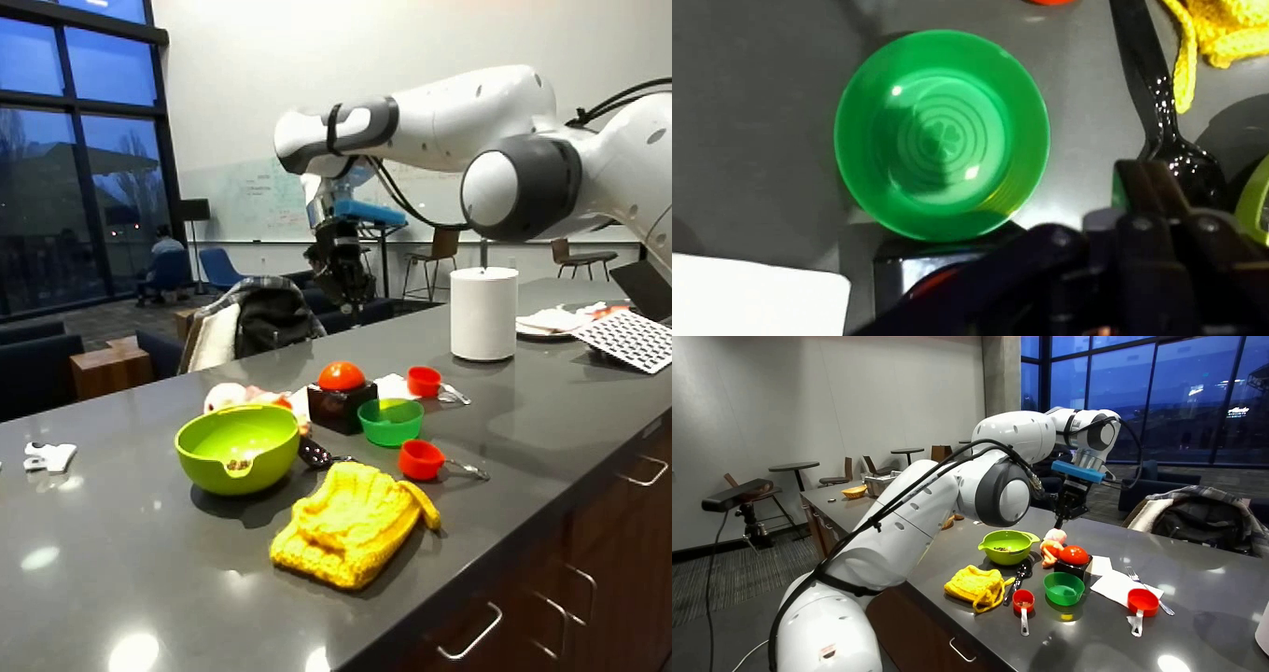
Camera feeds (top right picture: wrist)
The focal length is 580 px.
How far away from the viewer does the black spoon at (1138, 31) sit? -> Its depth is about 37.9 centimetres.
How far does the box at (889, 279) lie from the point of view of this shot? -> About 29.9 centimetres from the camera.
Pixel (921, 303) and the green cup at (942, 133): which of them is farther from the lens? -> That would be the green cup at (942, 133).
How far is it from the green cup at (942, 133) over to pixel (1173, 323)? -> That's roughly 29.2 centimetres.
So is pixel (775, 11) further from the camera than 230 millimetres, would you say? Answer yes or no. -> yes
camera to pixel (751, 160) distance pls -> It's about 36.6 centimetres away.
